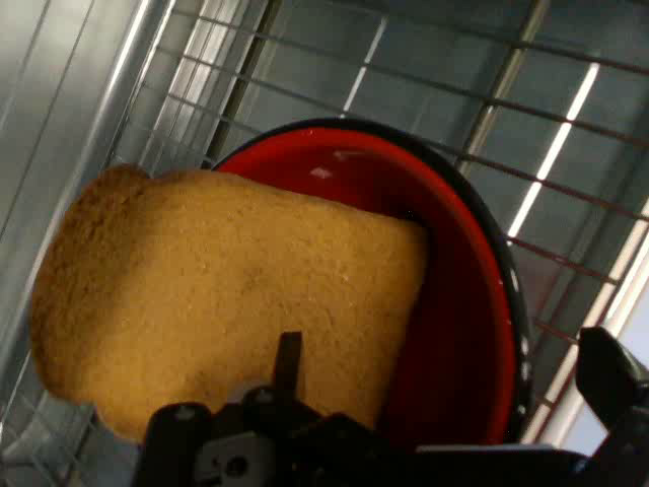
What's nearer the camera in this picture, the bread slice at (x=224, y=294) or the surface at (x=14, y=434)? Answer: bread slice at (x=224, y=294)
What's nearer the camera in this picture, the red bowl at (x=456, y=305) or the surface at (x=37, y=216)? Answer: red bowl at (x=456, y=305)
What's nearer the camera in this picture, the surface at (x=395, y=381) or the surface at (x=146, y=103)? Answer: surface at (x=395, y=381)
What's nearer the camera in this picture, the surface at (x=501, y=109) or the surface at (x=109, y=205)? Answer: surface at (x=109, y=205)
Find the distance between the surface at (x=237, y=381) and the camera. In inches, please. Digits only. Answer: 8.7
I need the actual distance from the bread slice at (x=224, y=294) to the red bowl at (x=456, y=305), not the on-screen one. In inches, please. Digits only. Answer: 3.2
